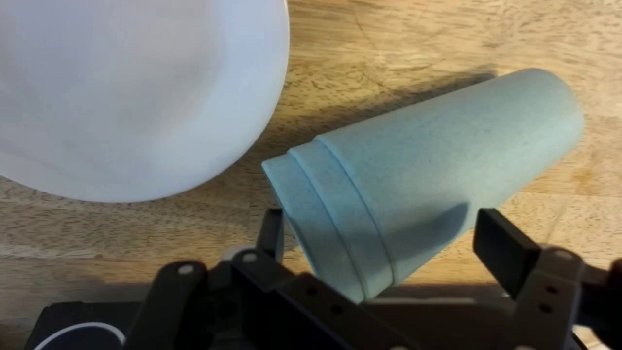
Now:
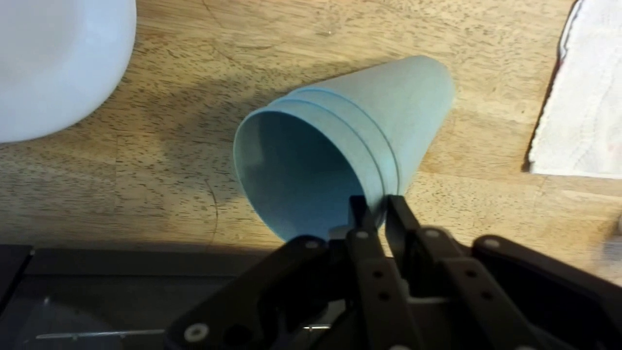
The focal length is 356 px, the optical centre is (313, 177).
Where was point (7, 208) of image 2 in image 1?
[142, 259]
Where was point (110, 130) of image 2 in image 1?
[246, 174]
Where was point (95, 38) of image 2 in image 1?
[239, 77]
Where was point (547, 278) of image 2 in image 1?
on the gripper
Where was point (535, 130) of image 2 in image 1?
out of view
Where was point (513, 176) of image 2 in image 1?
out of view
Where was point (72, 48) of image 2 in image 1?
[213, 91]
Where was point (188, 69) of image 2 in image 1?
[333, 101]
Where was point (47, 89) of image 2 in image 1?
[187, 139]
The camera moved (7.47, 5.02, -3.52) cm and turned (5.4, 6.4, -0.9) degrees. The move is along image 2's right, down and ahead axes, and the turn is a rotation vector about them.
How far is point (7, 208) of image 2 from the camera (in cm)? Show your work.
Match in image 1: (142, 259)
Lens distortion: small
With the camera's turn undone = (142, 259) rotated by (-5.4, -6.4, 0.9) degrees = (83, 299)
Parallax in y = 299 - 208 = 91 px
Pixels from centre = 299 - 177 = 122 px
Depth = (focal length · move down - pixels from centre · move ahead) / parallax = (356 · 5.02 - 122 · (-3.52)) / 91 = (1787.12 - (-429.44)) / 91 = 2216.56 / 91 = 24.4 cm
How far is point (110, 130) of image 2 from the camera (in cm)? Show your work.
Match in image 1: (246, 174)
Lens distortion: small
With the camera's turn undone = (246, 174) rotated by (-5.4, -6.4, 0.9) degrees = (203, 207)
Parallax in x = 203 - 110 = 93 px
Pixels from centre = 203 - 313 = -110 px
Depth = (focal length · move right - pixels from centre · move ahead) / parallax = (356 · 7.47 - (-110) · (-3.52)) / 93 = (2659.32 - 387.2) / 93 = 2272.12 / 93 = 24.4 cm
